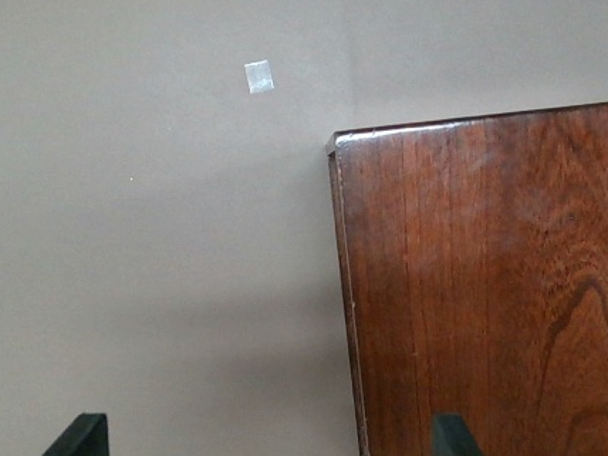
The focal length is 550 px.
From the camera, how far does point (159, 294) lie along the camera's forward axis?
22.51 inches

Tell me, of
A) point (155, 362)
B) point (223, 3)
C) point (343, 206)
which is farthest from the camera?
point (155, 362)

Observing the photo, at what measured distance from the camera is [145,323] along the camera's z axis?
1.886ft

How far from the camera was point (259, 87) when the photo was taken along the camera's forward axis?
0.55m

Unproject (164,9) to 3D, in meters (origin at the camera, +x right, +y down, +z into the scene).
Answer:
(-0.139, -0.217, 0.541)

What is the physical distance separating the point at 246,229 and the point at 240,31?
0.20m

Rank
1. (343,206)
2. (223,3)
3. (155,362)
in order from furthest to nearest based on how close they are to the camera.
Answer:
1. (155,362)
2. (223,3)
3. (343,206)

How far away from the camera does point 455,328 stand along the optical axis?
36.3 cm

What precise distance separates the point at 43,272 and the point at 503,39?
526 millimetres

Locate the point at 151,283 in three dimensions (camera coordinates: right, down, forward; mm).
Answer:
(-158, 57, 570)

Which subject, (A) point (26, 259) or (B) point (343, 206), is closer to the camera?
(B) point (343, 206)

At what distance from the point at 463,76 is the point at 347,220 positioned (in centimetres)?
27.7

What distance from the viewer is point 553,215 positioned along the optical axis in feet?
1.16

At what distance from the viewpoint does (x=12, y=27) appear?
1.783 ft

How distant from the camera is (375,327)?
0.36 meters

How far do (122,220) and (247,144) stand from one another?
0.15 metres

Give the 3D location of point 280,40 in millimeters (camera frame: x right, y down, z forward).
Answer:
(-23, -187, 544)

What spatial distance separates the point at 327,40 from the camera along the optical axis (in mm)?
545

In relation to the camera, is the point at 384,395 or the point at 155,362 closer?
the point at 384,395

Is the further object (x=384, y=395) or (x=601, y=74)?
(x=601, y=74)

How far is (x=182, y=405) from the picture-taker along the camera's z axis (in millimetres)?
584

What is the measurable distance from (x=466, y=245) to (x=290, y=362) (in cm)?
28.4

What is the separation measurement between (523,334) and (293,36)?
13.92 inches
